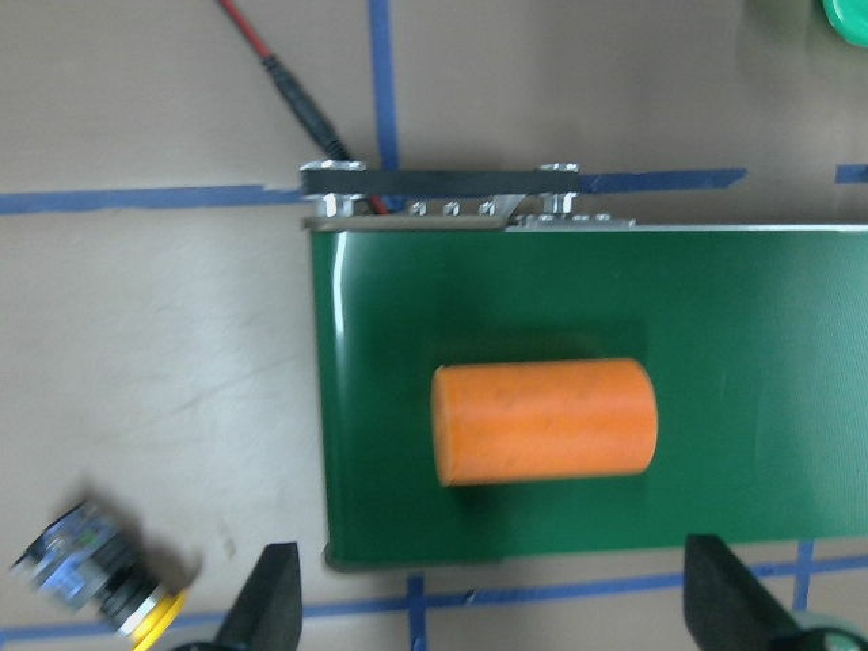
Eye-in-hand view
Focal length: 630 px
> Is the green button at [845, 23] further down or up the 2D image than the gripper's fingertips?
In the 2D image, the green button at [845, 23] appears further up.
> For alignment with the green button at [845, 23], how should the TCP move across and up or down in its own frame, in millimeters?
Move 178 millimeters to the right and 184 millimeters up.
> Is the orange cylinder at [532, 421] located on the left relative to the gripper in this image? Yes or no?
no
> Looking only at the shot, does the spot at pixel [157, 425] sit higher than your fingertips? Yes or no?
Yes.
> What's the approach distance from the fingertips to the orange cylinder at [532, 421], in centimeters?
7.1 centimeters forward.
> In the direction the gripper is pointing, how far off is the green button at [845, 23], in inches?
6.2 inches ahead.
